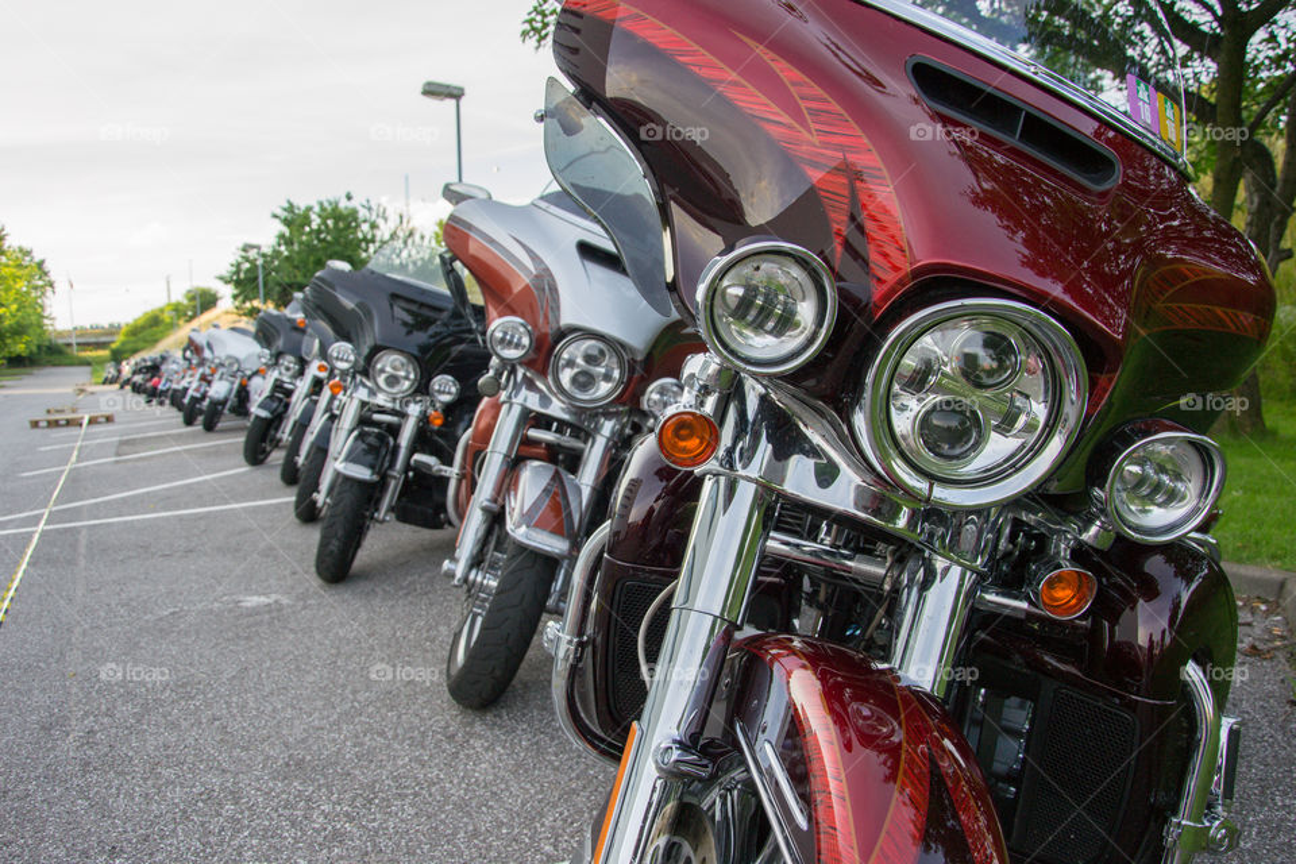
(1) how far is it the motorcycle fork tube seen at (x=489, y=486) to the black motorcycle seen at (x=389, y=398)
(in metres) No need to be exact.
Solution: About 1.4 m
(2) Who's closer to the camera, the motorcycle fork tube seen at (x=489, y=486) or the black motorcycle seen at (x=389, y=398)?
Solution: The motorcycle fork tube
